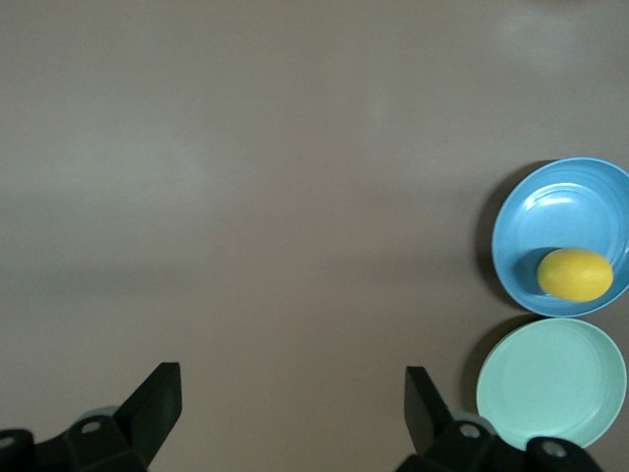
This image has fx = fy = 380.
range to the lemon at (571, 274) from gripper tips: 40 cm
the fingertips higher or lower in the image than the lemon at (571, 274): lower
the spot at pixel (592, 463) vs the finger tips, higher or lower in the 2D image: lower
